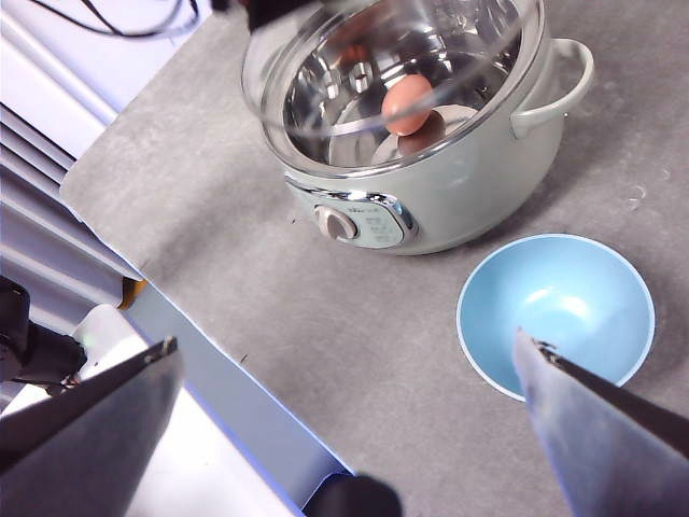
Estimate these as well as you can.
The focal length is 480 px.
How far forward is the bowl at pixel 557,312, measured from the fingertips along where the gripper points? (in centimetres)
roughly 20.8 cm
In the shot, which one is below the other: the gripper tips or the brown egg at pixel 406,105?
the gripper tips
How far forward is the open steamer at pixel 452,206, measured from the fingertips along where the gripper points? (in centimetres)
roughly 24.0 cm
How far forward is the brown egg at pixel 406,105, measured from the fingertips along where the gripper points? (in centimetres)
roughly 32.2 cm
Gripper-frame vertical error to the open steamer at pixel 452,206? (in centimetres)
2.4 cm down
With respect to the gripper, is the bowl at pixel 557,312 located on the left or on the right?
right
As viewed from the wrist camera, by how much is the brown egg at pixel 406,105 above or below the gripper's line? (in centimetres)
4.3 cm up
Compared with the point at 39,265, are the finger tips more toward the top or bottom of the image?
bottom
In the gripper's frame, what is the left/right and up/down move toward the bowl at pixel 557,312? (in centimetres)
15.2 cm right, 9.8 cm down
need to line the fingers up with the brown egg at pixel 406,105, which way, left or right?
right
